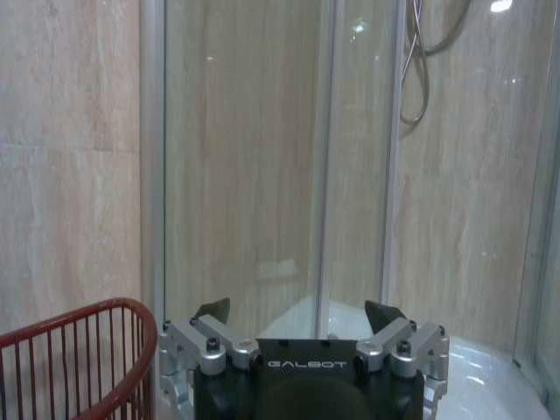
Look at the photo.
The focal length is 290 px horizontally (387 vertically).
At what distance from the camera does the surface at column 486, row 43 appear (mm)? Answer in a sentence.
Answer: Seen from the camera, the surface at column 486, row 43 lies at a depth of 900mm.
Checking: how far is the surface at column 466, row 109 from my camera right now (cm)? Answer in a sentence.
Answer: The camera sees the surface at column 466, row 109 at a depth of 93.2cm.
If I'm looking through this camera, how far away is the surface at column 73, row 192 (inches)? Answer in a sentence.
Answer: The range from the camera to the surface at column 73, row 192 is 17.5in.
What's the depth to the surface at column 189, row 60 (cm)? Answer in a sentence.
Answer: The distance between the lens and the surface at column 189, row 60 is 48.6cm.
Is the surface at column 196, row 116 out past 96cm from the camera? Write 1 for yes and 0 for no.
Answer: 0
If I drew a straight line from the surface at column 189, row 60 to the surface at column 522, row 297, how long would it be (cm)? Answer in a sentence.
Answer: As the crow flies, the surface at column 189, row 60 to the surface at column 522, row 297 is 104.6cm.
